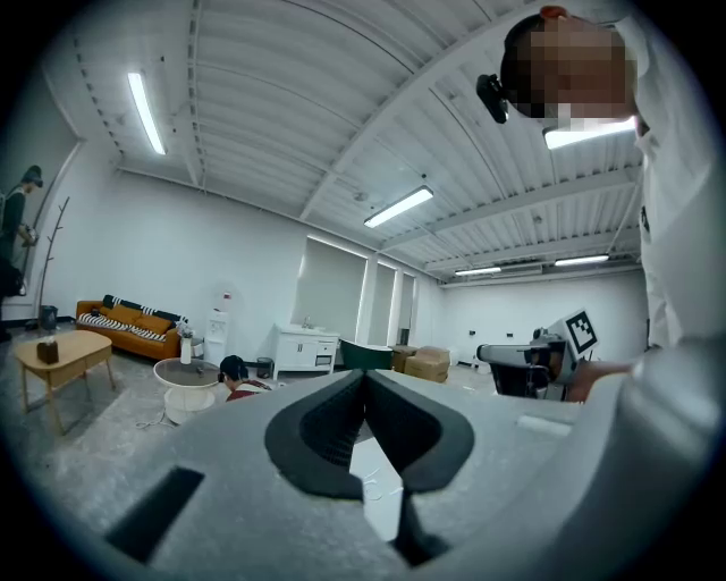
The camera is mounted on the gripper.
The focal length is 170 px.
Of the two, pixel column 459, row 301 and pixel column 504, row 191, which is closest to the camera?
pixel column 504, row 191

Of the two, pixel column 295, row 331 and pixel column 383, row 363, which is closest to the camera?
pixel column 295, row 331

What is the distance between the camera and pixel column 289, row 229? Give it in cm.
301 cm

